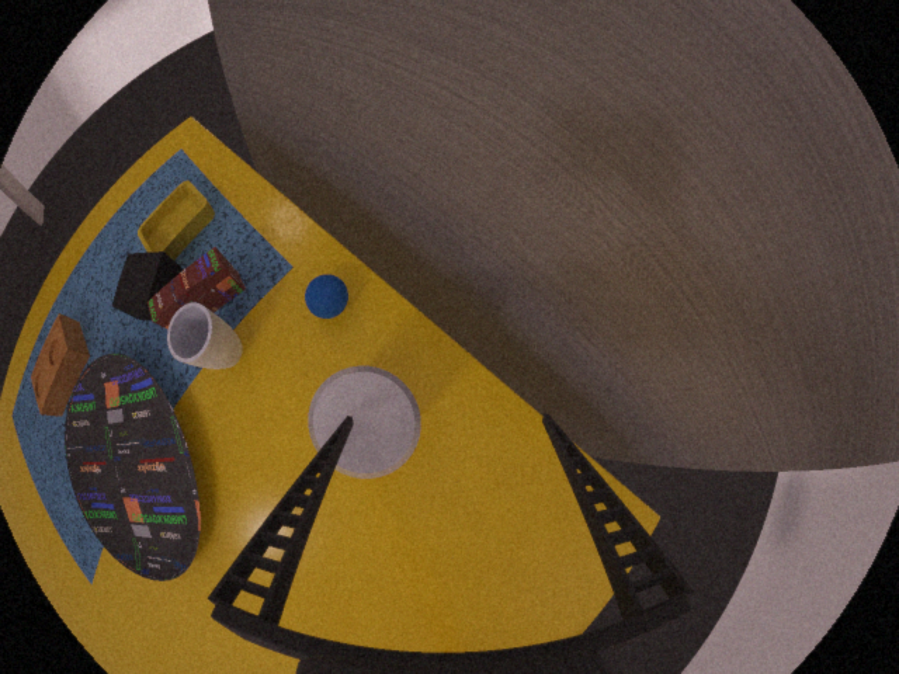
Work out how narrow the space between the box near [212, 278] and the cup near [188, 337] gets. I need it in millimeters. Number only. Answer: 22
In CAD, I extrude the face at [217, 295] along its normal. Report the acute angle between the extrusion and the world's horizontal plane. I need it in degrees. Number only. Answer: 0
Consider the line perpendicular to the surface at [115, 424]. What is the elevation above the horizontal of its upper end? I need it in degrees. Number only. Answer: 90
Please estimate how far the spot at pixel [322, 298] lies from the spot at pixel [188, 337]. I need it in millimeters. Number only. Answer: 139
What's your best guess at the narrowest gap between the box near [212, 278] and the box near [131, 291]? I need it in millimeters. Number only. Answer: 8
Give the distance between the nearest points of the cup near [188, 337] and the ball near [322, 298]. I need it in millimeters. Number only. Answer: 78
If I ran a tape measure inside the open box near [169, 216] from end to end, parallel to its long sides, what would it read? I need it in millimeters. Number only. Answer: 88
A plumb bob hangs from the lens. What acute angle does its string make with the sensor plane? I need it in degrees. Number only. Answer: 71
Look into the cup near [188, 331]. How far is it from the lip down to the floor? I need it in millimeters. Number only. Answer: 74
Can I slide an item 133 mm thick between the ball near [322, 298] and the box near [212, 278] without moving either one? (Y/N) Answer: N
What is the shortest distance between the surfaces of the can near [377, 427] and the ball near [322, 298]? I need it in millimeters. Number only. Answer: 66
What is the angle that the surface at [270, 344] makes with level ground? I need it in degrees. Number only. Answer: 0
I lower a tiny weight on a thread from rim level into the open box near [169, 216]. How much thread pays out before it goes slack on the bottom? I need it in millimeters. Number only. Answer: 21
